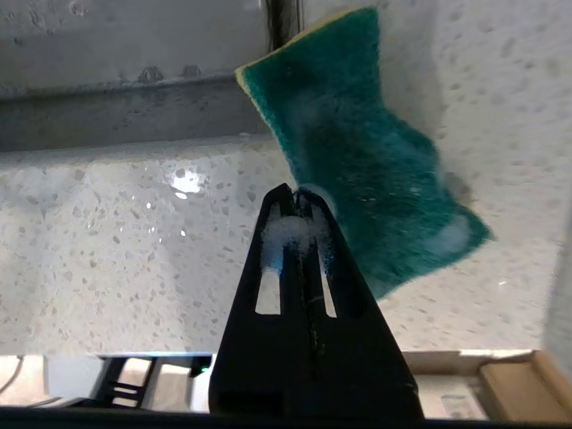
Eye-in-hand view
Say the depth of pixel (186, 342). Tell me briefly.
Pixel (186, 342) has a depth from the camera of 16.8 cm.
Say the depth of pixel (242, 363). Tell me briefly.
Pixel (242, 363) has a depth from the camera of 7.0 cm.
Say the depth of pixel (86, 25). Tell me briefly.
Pixel (86, 25) has a depth from the camera of 33.6 cm.
